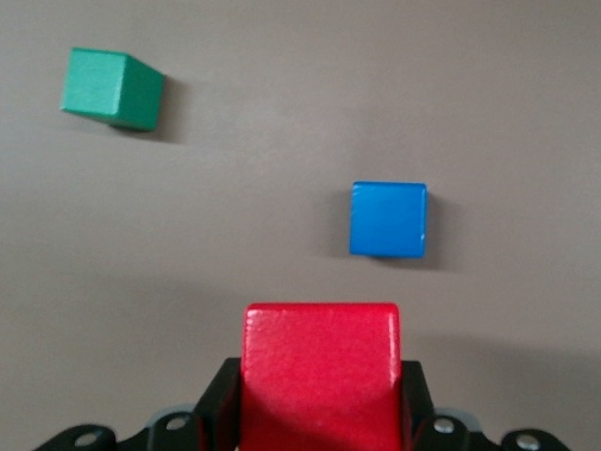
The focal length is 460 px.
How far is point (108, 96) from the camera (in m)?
0.344
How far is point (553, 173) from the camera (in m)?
0.337
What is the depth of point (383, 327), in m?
0.143
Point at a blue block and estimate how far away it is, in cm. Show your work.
Position in the image: (389, 211)
Edge pixels: (352, 218), (426, 221)
Apparent size = √((426 − 352)² + (221 − 218)²) = 74 px
True size ≈ 5.0 cm
Depth = focal length × true size ÷ apparent size = 460 × 5.0 ÷ 74 = 31.1 cm
